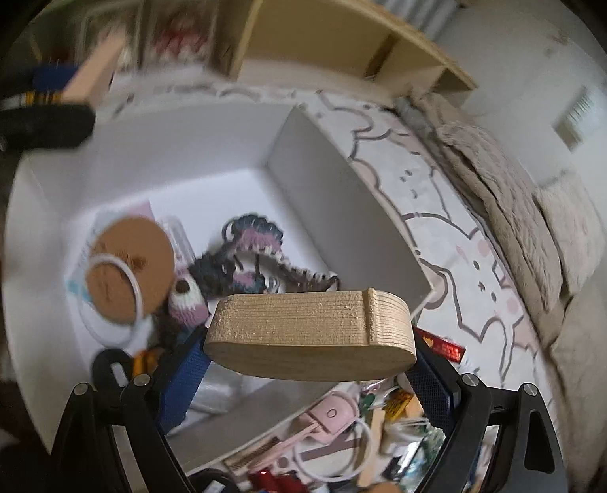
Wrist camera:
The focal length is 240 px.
Pixel (x=364, y=108) sits 60.7 centimetres from the camera.
Pixel (x=299, y=162) sits 28.5 centimetres from the camera.
The pale wooden block at (x=310, y=332) sits 7.8 centimetres from the camera.
Pixel (x=274, y=107) sits 24.8 centimetres from the camera.
